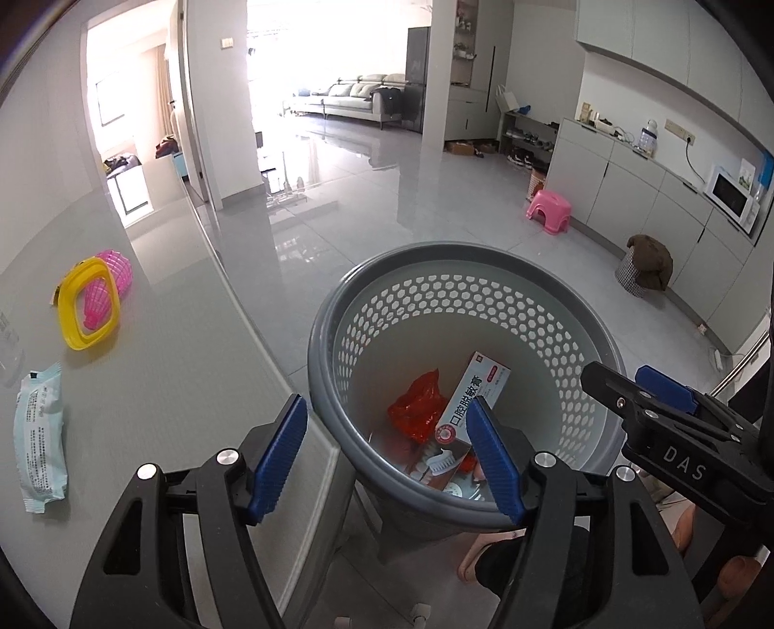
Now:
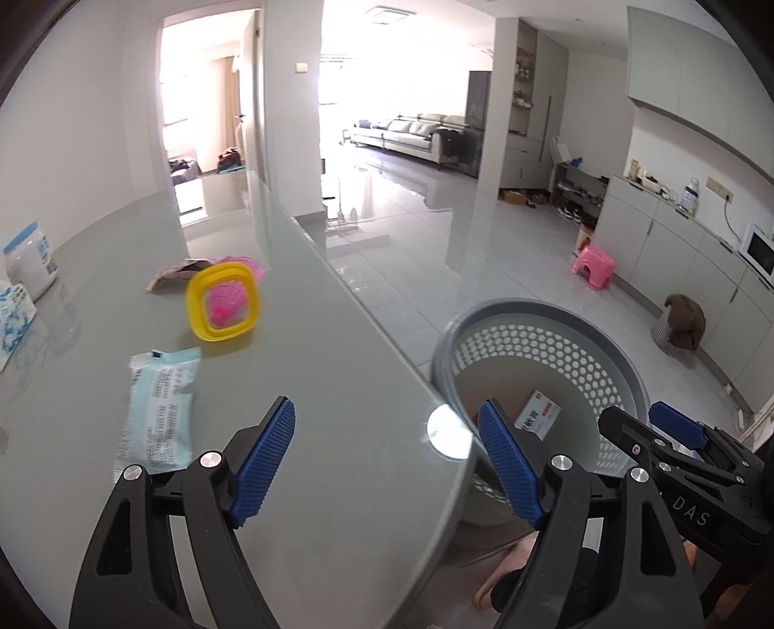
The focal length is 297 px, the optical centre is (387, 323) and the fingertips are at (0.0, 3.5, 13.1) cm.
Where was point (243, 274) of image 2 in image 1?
[104, 269]
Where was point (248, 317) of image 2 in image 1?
[112, 316]
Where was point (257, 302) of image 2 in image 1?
[116, 298]
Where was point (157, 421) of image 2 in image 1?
[32, 447]
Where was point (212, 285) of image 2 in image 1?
[82, 287]
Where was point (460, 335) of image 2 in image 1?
[361, 293]
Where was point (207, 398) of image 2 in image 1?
[78, 413]
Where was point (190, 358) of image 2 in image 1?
[54, 373]
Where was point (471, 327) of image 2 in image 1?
[375, 282]
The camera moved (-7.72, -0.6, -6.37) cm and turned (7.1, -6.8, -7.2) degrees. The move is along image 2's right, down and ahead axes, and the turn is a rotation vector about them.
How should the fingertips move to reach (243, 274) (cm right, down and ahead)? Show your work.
Same point in image 1: (104, 269)
Lens distortion: too large to triangulate
Depth ≈ 25.5 cm
Right of the camera ≈ -13.7 cm
Down from the camera ≈ -4.7 cm
From the fingertips = (right, down, depth) - fingertips = (-13.7, -4.7, 25.5) - (0.0, 3.5, 13.1) = (-13.7, -8.2, 12.4) cm
Between the fingers? no
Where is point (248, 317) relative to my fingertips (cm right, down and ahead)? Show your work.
Same point in image 1: (112, 316)
Lens distortion: too large to triangulate
Depth ≈ 25.9 cm
Right of the camera ≈ -13.2 cm
Down from the camera ≈ -0.6 cm
From the fingertips = (right, down, depth) - fingertips = (-13.2, -0.6, 25.9) - (0.0, 3.5, 13.1) = (-13.2, -4.1, 12.8) cm
Between the fingers? no
